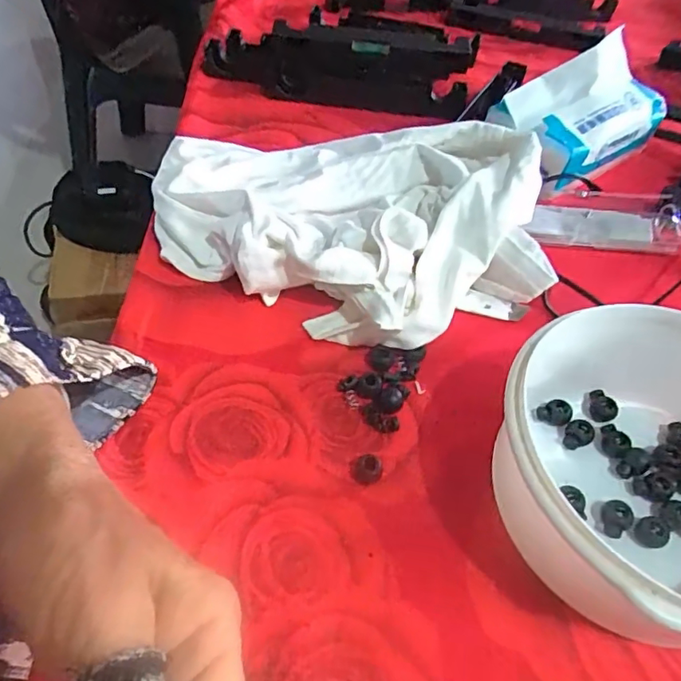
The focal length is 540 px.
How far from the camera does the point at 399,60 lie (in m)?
0.533

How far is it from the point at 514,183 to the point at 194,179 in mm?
233

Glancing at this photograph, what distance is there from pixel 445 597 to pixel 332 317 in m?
0.183

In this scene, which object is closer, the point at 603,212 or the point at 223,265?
the point at 223,265

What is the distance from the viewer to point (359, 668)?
0.802 feet

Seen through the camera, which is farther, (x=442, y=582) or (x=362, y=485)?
(x=362, y=485)

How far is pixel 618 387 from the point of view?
329 millimetres

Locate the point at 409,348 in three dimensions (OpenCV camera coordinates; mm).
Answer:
(44, 5, 345)

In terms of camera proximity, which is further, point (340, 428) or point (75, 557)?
point (340, 428)

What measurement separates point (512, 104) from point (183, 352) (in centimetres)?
33.5

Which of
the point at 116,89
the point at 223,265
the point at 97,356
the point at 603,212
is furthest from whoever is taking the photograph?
the point at 116,89

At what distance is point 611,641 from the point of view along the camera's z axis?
25.7 centimetres

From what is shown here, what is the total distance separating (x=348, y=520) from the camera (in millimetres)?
285

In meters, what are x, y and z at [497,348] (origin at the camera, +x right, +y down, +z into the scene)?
(0.106, 0.006, 0.369)

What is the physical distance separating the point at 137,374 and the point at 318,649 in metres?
0.180

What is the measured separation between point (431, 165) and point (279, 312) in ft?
0.566

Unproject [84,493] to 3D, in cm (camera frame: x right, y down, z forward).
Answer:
(-8.9, 5.3, 18.9)

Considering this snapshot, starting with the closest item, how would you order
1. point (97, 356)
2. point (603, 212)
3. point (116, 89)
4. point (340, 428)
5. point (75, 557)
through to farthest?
1. point (75, 557)
2. point (97, 356)
3. point (340, 428)
4. point (603, 212)
5. point (116, 89)

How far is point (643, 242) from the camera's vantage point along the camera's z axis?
0.424 meters

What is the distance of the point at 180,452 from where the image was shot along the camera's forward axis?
0.300m

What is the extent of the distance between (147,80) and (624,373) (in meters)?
0.864

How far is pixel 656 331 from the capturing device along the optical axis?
0.296 m

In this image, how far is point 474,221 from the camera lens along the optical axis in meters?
0.377
